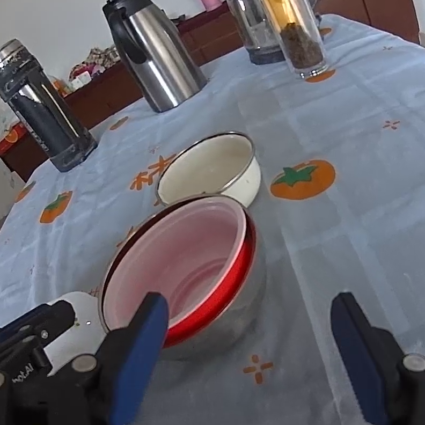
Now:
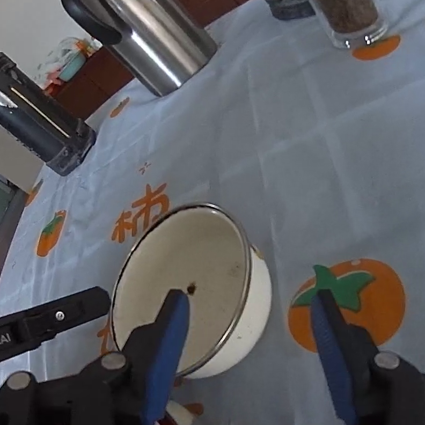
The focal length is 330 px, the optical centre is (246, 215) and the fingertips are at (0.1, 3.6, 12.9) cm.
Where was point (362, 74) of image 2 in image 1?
[311, 88]
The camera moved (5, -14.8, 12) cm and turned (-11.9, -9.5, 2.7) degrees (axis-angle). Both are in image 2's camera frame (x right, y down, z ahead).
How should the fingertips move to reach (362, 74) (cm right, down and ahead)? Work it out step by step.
In image 1: (311, 88)
Lens distortion: large, but it has little effect on this depth
Corrected for the turn = (311, 88) rotated by (11.9, 9.5, -2.7) degrees = (373, -13)
Disparity in y = -13 - 74 = -87 px
Pixels from centre = -13 - 215 = -228 px
Depth = (focal length * move down - pixels from centre * move ahead) / disparity = (330 * (-14.8) - (-228) * 12) / (-87) = (-4884 - (-2736)) / (-87) = -2148 / (-87) = 24.7 cm
Right of the camera: about 9.8 cm
Down from the camera: about -11.8 cm
Offset = (right, down, depth) - fingertips = (9.8, -11.8, 24.7) - (0.1, 3.6, 12.9) = (9.7, -15.4, 11.8) cm
If I closed now, would that point be between the fingertips? no
